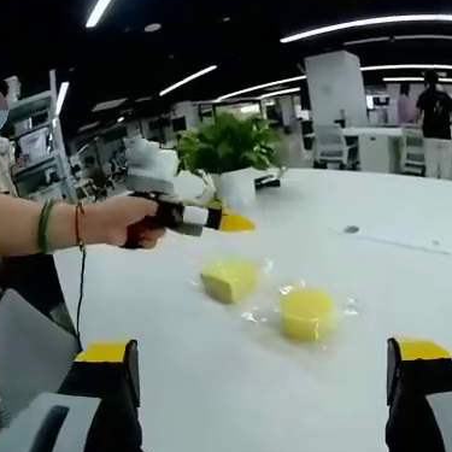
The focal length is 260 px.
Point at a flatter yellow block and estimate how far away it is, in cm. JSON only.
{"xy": [306, 307], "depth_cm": 33.4}
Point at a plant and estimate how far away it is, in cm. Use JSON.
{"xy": [229, 144], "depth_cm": 78.0}
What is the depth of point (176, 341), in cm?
35.2
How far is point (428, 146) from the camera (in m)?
2.236
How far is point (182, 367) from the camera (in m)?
0.305
